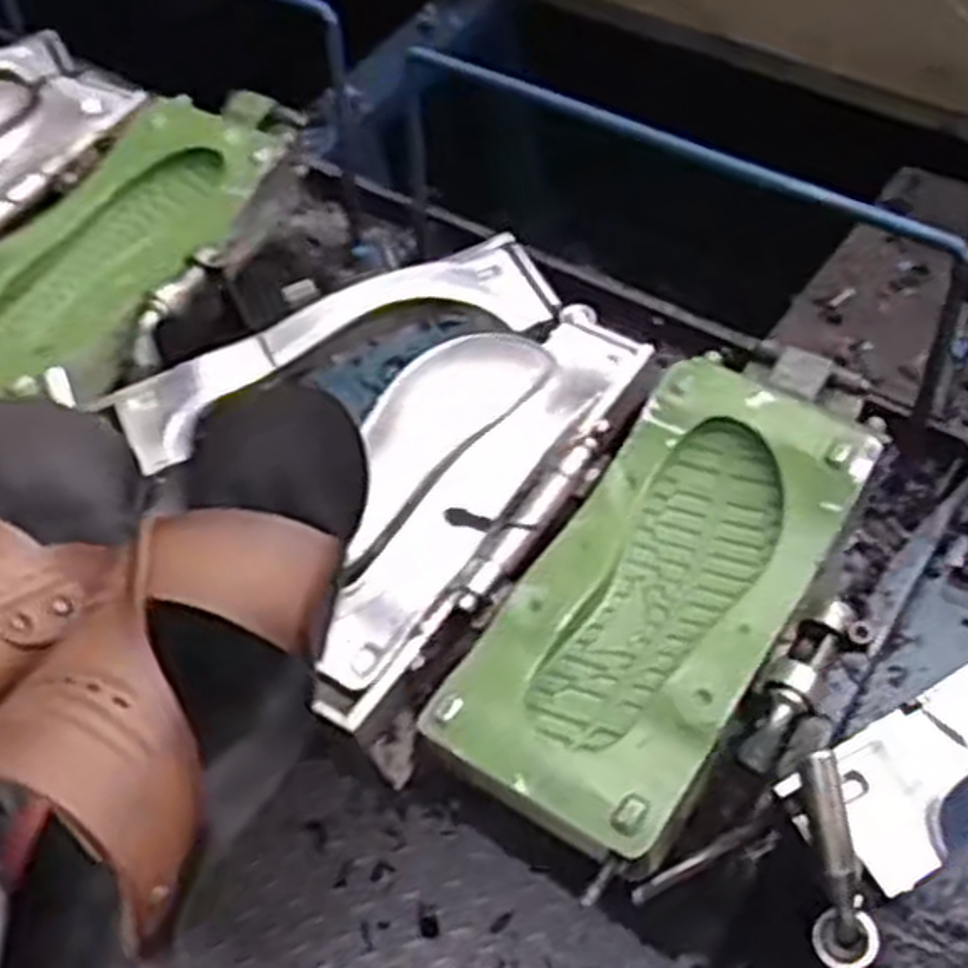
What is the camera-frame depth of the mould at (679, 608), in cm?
78.4
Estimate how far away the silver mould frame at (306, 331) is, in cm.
93.3
